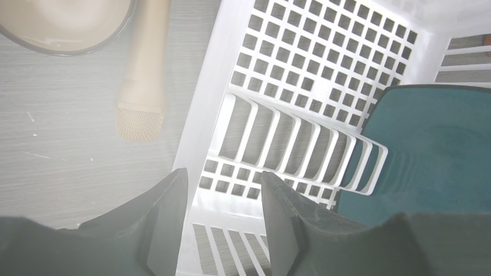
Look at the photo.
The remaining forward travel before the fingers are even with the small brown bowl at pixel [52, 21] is 12 cm.
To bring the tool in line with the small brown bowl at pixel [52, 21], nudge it left.
